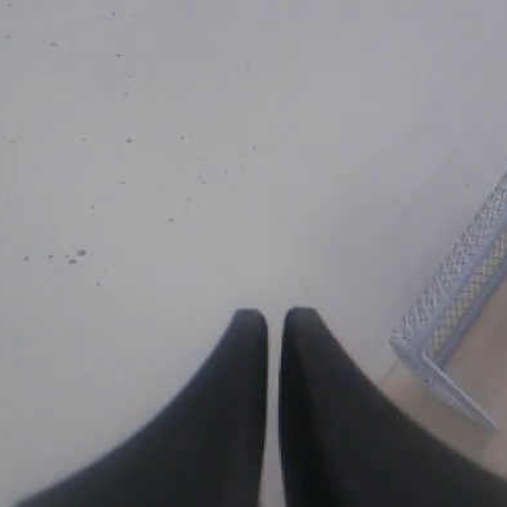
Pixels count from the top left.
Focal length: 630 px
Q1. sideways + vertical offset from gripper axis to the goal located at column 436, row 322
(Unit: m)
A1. right by 0.116 m, then down by 0.164 m

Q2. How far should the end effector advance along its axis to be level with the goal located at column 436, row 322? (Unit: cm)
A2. 30.7 cm

